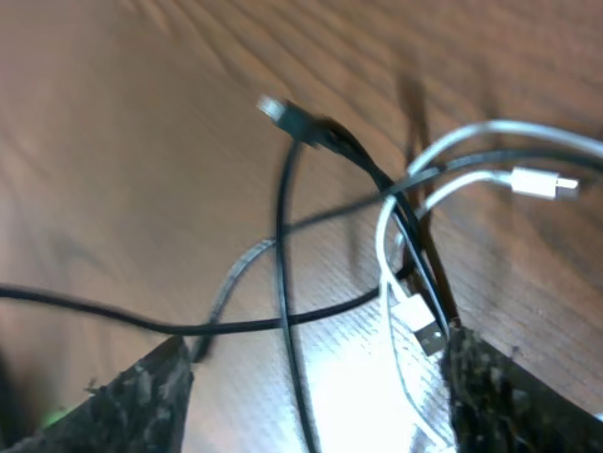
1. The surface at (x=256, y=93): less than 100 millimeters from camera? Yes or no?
No.
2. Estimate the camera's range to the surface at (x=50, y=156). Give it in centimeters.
40.3 centimeters.
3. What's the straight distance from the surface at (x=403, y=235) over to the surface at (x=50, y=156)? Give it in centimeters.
37.0 centimeters.
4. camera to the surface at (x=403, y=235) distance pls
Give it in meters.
0.193 meters.
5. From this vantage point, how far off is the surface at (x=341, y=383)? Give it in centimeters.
20.8 centimeters.
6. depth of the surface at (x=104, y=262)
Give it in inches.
13.2 inches.
